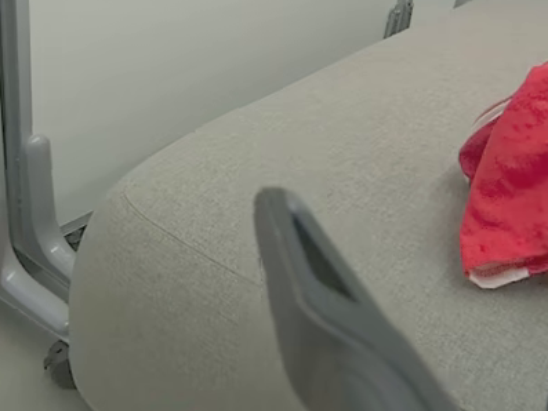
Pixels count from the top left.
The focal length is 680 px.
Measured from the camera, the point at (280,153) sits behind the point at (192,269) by 3.4 inches.
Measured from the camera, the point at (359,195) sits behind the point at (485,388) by 4.9 inches.
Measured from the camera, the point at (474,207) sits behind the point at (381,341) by 15.9 inches.
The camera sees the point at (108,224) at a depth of 22.5 inches.
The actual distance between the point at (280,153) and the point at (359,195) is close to 3.4 inches.
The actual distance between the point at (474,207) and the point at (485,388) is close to 4.7 inches.
